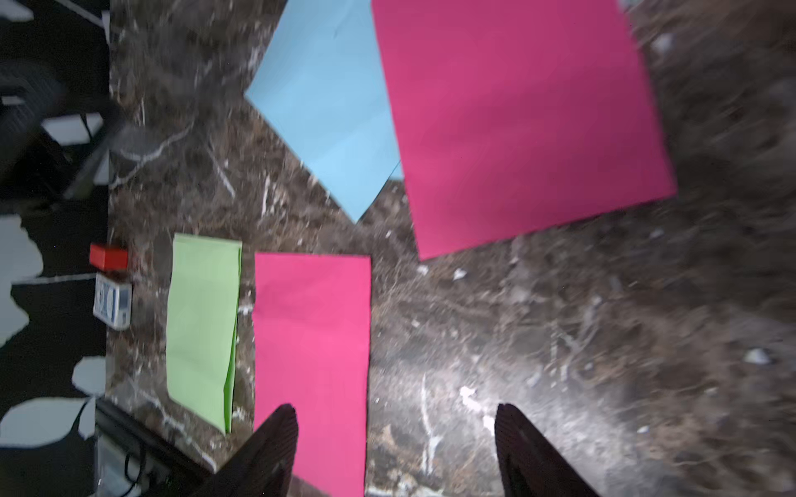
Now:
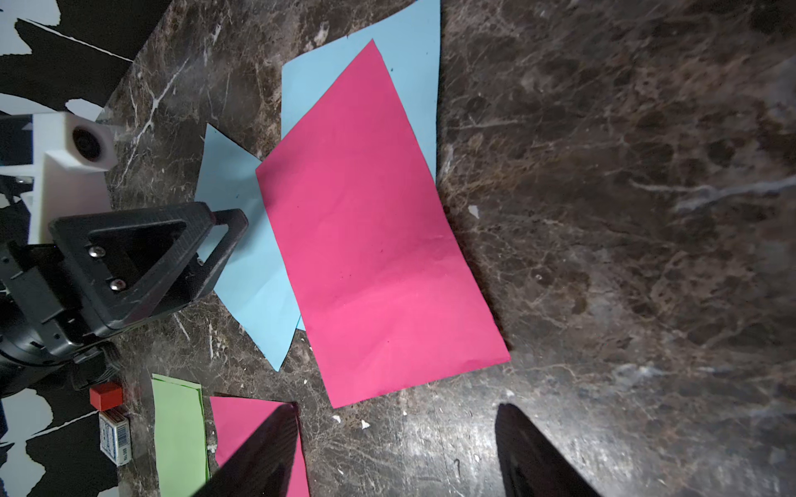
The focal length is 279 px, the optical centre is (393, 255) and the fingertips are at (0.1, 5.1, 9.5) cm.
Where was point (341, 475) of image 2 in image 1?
[415, 327]
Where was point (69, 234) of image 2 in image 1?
out of view
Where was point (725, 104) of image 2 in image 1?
out of view
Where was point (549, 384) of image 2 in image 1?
[708, 223]
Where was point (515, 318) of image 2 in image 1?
[684, 157]
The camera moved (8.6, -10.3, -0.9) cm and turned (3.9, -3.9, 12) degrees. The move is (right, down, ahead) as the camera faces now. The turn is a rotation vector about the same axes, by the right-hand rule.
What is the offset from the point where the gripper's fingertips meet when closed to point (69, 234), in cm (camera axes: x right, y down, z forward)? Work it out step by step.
In image 1: out of view, so can't triangulate
Estimated depth ≈ 15.1 cm
Right of the camera = (x - centre x) · depth / focal length = (69 - 393) · 15.1 / 279 = -17.5 cm
Down from the camera = (y - centre y) · depth / focal length = (234 - 255) · 15.1 / 279 = -1.1 cm
Offset = (right, down, depth) - fingertips = (-17.5, -1.1, 15.1) - (0.1, 5.1, 9.5) = (-17.6, -6.2, 5.6) cm
Between the fingers? no
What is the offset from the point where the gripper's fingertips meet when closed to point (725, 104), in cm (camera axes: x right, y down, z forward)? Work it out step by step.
In image 1: out of view, so can't triangulate
Estimated depth ≈ 10.8 cm
Right of the camera ≈ 12.9 cm
Down from the camera ≈ -5.5 cm
Offset = (right, down, depth) - fingertips = (12.9, -5.5, 10.8) - (0.1, 5.1, 9.5) = (12.8, -10.6, 1.3) cm
Between the fingers? no
